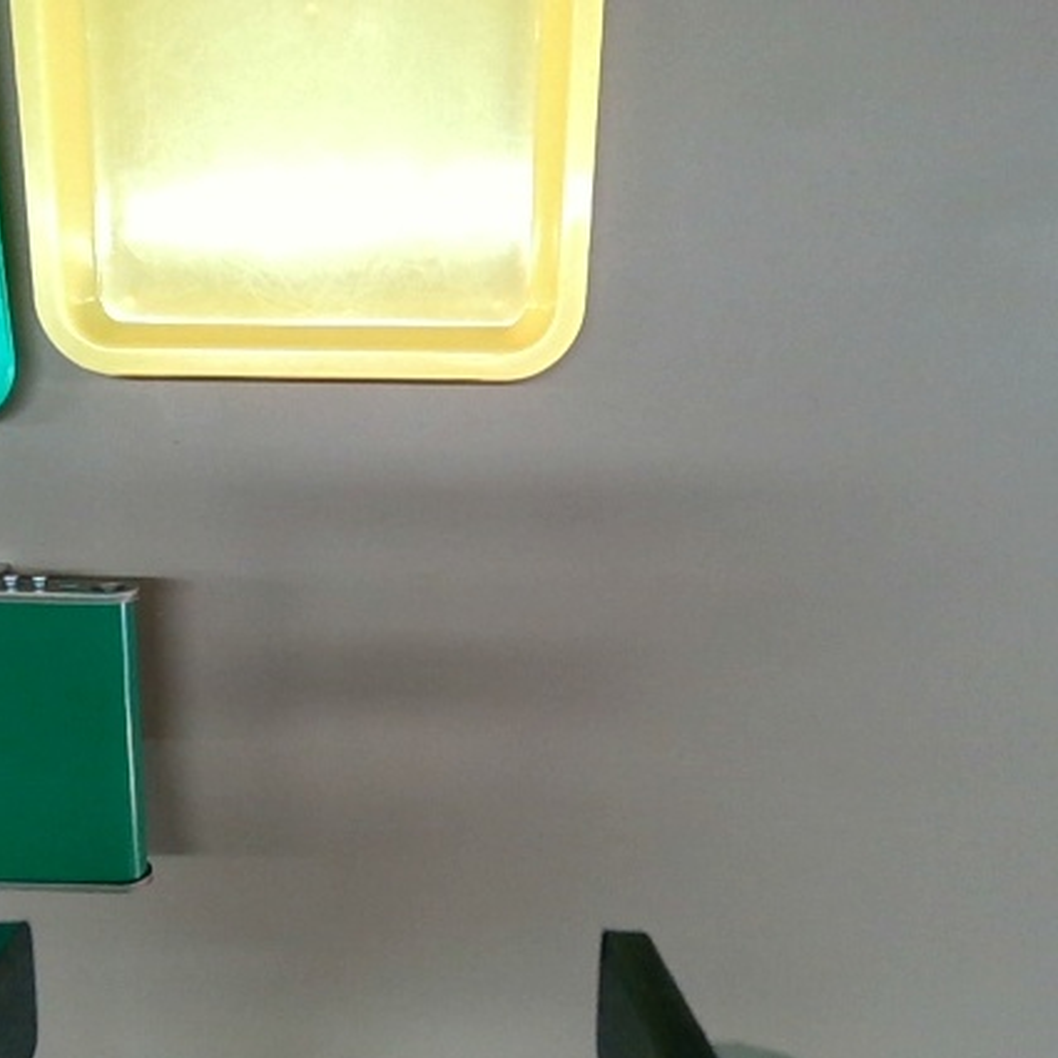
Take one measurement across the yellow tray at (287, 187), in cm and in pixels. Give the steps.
True size ≈ 26.4 cm
Edge pixels: (28, 190), (591, 190)
Apparent size = 591 - 28 = 563 px
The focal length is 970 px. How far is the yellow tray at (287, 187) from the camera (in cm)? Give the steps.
Distance from the camera = focal length × true size / apparent size = 970 × 26.4 / 563 = 45.5 cm
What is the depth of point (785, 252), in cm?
47.6
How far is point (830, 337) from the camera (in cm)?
48.7
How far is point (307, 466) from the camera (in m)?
0.507
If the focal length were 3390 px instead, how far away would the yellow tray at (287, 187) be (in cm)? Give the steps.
Distance from the camera = focal length × true size / apparent size = 3390 × 26.4 / 563 = 159.0 cm
